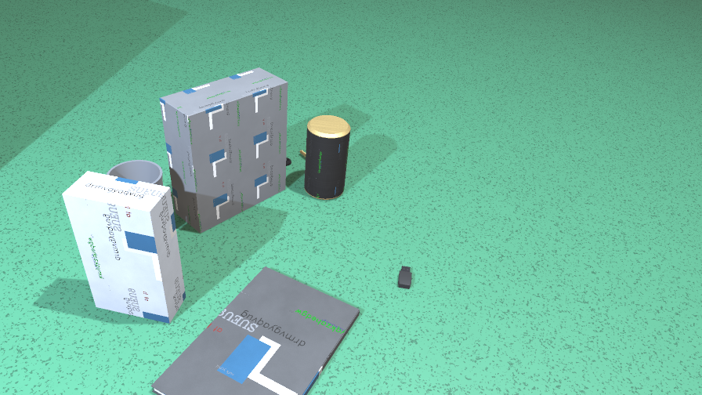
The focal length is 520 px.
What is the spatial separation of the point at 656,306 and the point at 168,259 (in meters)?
0.642

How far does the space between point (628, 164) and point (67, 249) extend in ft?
3.244

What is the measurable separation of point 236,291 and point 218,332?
7.6 centimetres

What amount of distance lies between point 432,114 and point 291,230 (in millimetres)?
487

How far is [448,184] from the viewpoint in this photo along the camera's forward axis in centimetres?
90.0

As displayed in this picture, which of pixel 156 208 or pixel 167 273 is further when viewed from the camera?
pixel 167 273

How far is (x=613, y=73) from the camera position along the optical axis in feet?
4.614

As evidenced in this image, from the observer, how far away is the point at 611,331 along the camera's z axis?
2.186 ft

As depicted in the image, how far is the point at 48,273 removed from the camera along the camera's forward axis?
0.656m

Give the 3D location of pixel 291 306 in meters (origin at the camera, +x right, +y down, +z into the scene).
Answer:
(-0.074, 0.134, 0.635)

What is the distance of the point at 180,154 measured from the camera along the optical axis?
2.237ft

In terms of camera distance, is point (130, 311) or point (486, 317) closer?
point (130, 311)

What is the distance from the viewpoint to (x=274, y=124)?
751 mm

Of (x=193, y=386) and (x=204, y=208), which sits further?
(x=204, y=208)

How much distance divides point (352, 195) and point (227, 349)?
0.352 metres

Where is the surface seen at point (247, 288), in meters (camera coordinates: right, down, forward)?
(-0.130, 0.114, 0.653)

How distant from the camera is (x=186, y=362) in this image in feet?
1.836

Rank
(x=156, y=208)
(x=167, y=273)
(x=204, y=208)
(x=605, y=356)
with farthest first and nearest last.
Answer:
(x=204, y=208)
(x=605, y=356)
(x=167, y=273)
(x=156, y=208)

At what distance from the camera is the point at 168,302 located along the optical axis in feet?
1.954

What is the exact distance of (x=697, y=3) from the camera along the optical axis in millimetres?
2140

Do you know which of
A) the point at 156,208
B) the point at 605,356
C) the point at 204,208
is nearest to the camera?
the point at 156,208

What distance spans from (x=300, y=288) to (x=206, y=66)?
0.733 meters

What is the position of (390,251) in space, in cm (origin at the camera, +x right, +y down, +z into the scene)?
(5.7, 7.8, 74.9)
